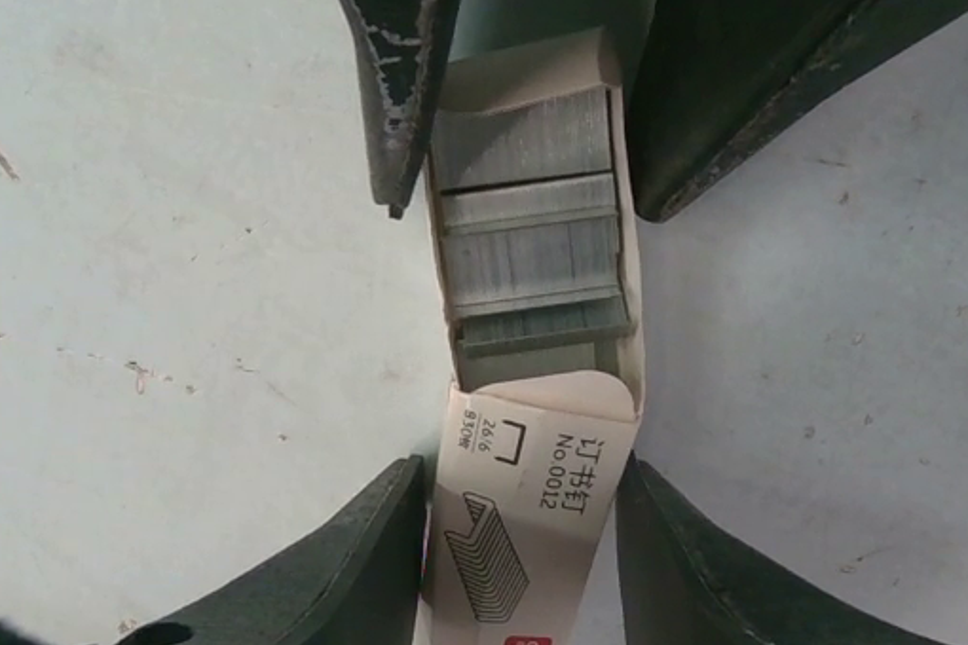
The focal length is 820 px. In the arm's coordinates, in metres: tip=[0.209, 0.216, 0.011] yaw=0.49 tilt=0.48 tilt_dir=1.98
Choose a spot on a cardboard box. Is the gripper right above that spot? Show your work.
Cardboard box: pixel (543, 410)
Going straight down, the gripper lands at: (516, 479)
Gap right in the image ~ 0.003 m
Gap up in the image ~ 0.023 m
Image right, in the arm's axes = (cos(yaw), sin(yaw)) = (cos(0.49), sin(0.49)) = (0.882, 0.471)
Image up, in the arm's axes = (-sin(yaw), cos(yaw)) = (-0.471, 0.882)
Move = gap right * image right + gap up * image up = 0.003 * (0.882, 0.471) + 0.023 * (-0.471, 0.882) = (-0.008, 0.022) m
New position = tip + move = (0.209, 0.216) + (-0.008, 0.022) = (0.201, 0.238) m
Distance to move = sqrt((-0.008)**2 + 0.022**2) = 0.023 m
Lined up (within 0.02 m)? 0.023 >= 0.02, so no
